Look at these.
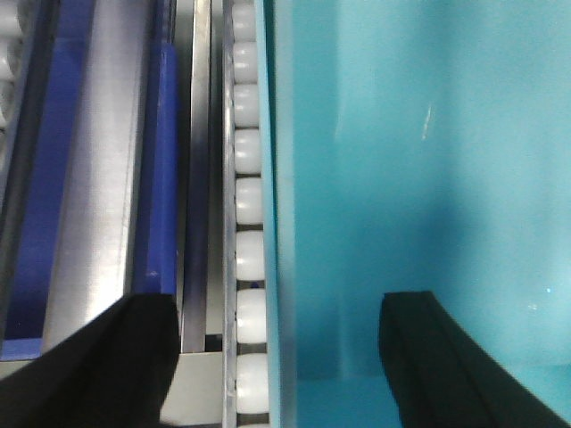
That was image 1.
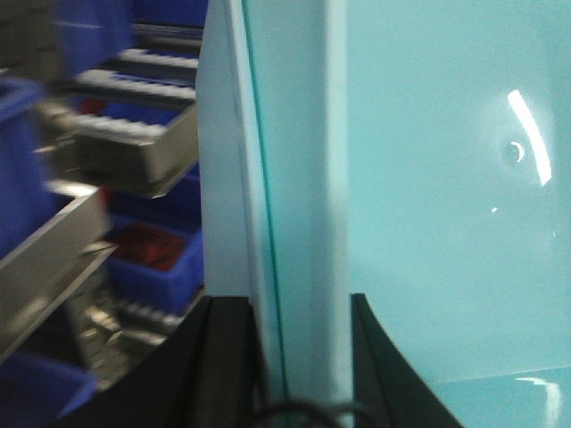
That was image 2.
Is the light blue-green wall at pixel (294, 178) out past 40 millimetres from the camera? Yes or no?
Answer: Yes.
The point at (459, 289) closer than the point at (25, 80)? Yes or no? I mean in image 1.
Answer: Yes.
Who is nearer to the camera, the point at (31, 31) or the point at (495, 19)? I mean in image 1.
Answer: That's the point at (495, 19).
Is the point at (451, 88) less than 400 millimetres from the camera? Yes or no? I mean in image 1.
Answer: Yes.
